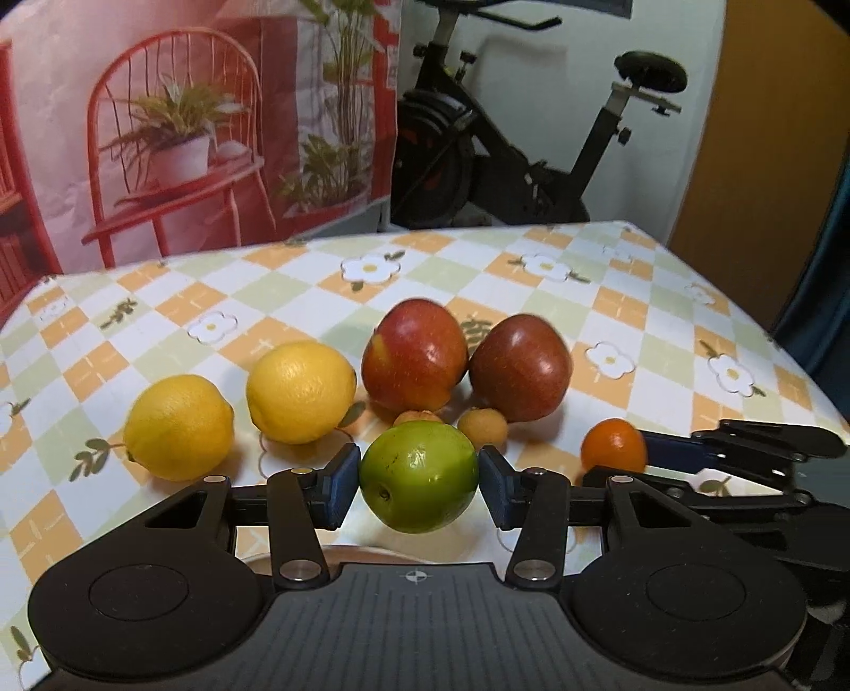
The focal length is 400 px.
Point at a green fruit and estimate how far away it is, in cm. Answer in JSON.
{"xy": [420, 468], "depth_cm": 13.1}
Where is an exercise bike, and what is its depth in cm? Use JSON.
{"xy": [478, 160], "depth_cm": 115.2}
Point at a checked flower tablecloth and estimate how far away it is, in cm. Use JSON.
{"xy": [611, 298], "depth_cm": 35.4}
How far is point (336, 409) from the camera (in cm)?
20.6
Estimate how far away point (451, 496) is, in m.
0.13
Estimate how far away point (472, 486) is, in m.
0.14
